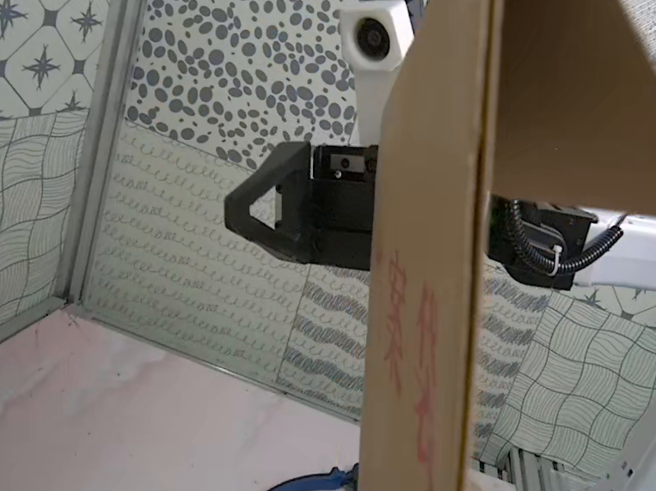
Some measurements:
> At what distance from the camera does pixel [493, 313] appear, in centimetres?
84.3 centimetres
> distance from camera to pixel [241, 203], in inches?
11.6 inches
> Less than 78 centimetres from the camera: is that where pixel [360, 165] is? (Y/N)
Y
